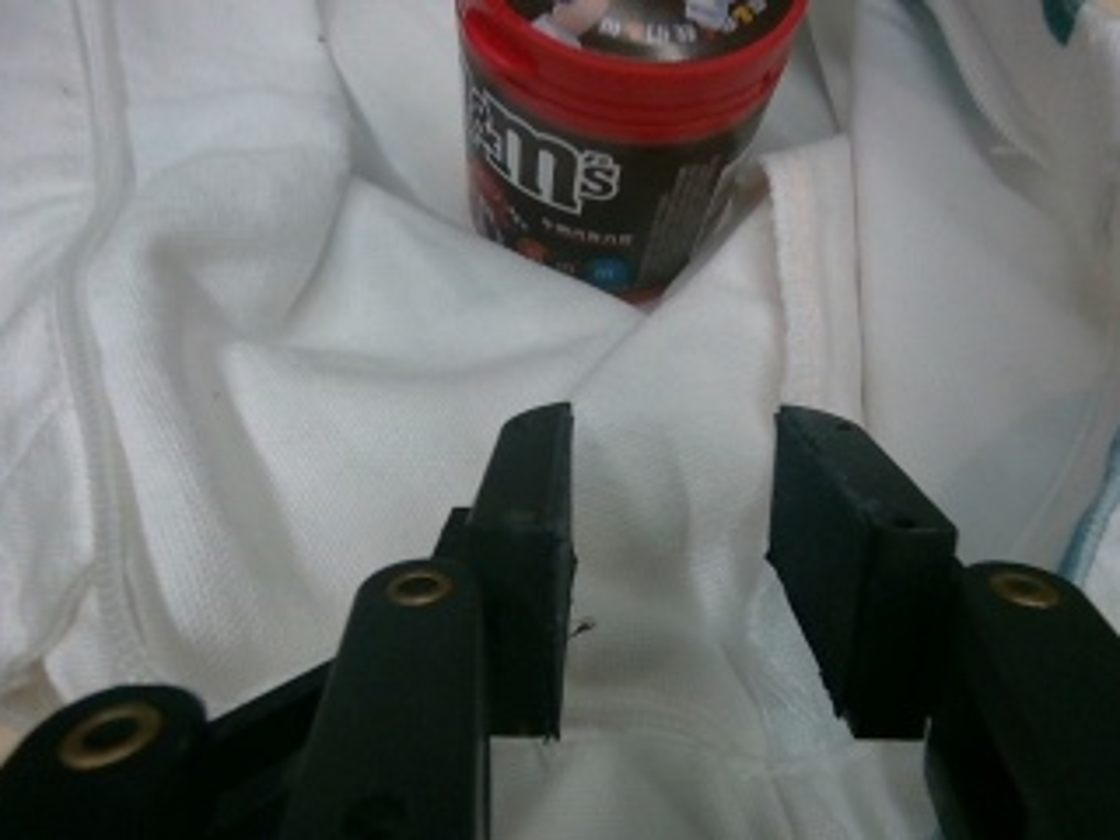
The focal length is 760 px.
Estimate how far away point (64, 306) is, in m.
0.11
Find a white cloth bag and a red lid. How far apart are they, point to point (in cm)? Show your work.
White cloth bag: at (246, 344), depth ~ 12.6 cm
Red lid: at (617, 96), depth ~ 12.5 cm
Offset across the image ~ 7.4 cm
Depth offset = 12.6 - 12.5 = 0.1 cm
Total distance = sqrt(offset across the image**2 + depth offset**2) = sqrt(7.4**2 + 0.1**2) = 7.4 cm
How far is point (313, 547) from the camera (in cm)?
10.8
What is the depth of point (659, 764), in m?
0.10
